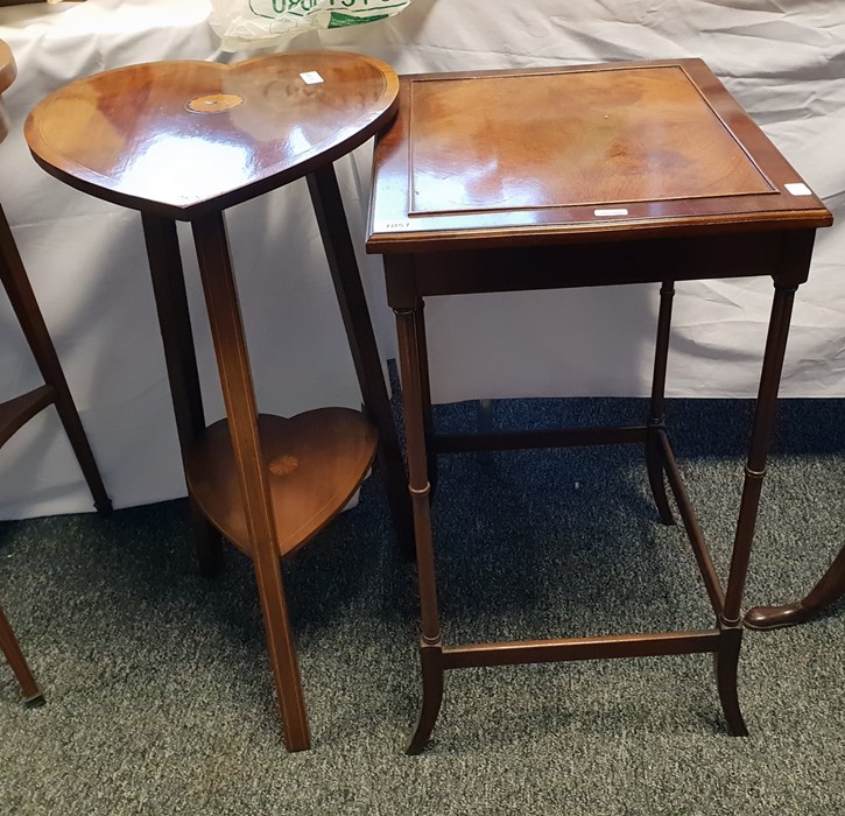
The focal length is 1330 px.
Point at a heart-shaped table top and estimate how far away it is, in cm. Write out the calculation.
Position in the image: (210, 128)
Endpoints: (32, 149), (395, 100)
Apparent size = √((395 − 32)² + (149 − 100)²) = 366 px
Physical size ≈ 39.9 cm
Depth = focal length × physical size / apparent size = 1330 × 39.9 / 366 = 145.0 cm
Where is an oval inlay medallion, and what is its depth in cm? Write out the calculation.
Position in the image: (215, 103)
Endpoints: (185, 106), (245, 99)
Apparent size = √((245 − 185)² + (106 − 99)²) = 60 px
Physical size ≈ 6.8 cm
Depth = focal length × physical size / apparent size = 1330 × 6.8 / 60 = 150.7 cm
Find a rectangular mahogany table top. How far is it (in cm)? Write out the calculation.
Position in the image: (577, 161)
Endpoints: (378, 161), (783, 161)
Apparent size = 783 − 378 = 405 px
Physical size ≈ 42.8 cm
Depth = focal length × physical size / apparent size = 1330 × 42.8 / 405 = 140.6 cm
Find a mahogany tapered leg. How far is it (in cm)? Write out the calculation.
Position in the image: (252, 469)
Endpoints: (205, 217), (298, 748)
Apparent size = √((298 − 205)² + (748 − 217)²) = 539 px
Physical size ≈ 61.6 cm
Depth = focal length × physical size / apparent size = 1330 × 61.6 / 539 = 152.0 cm
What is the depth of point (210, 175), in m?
1.350
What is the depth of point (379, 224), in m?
1.315
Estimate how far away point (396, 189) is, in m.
1.378
